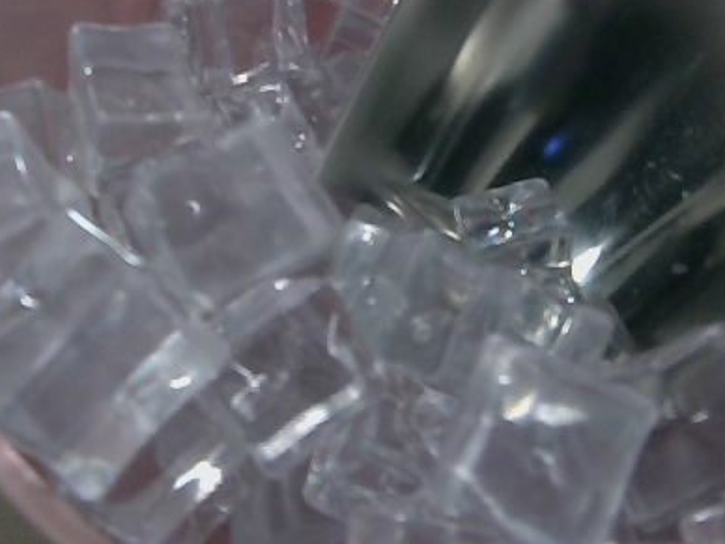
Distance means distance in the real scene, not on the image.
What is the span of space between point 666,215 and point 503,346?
5.0 centimetres

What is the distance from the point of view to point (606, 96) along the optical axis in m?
0.16

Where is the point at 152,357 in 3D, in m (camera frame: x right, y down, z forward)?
(-0.028, 0.011, 0.114)

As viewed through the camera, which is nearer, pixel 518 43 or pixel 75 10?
pixel 518 43

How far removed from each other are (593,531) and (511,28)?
89mm

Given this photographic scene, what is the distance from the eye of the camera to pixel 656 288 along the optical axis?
0.15 meters

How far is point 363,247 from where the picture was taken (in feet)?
0.48

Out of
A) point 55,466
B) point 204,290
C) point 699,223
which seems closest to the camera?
point 55,466

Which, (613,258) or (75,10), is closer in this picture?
(613,258)

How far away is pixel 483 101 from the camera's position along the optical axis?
16.4 cm

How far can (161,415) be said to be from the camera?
0.359 ft

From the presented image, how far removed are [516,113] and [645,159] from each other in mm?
24

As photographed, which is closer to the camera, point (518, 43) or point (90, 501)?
point (90, 501)

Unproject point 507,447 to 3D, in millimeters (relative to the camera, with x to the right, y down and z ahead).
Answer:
(19, 24, 120)

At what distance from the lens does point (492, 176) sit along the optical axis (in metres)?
0.16

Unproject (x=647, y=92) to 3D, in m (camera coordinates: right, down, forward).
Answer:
(0.050, -0.032, 0.155)

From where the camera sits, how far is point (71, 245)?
120 mm

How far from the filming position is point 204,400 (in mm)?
119

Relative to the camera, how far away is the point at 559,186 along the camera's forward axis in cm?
16.5

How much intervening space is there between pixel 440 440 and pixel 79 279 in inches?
2.14

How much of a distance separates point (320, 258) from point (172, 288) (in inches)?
1.08

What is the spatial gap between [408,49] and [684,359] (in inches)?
2.96

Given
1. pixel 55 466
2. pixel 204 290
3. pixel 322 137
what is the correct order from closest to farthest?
1. pixel 55 466
2. pixel 204 290
3. pixel 322 137
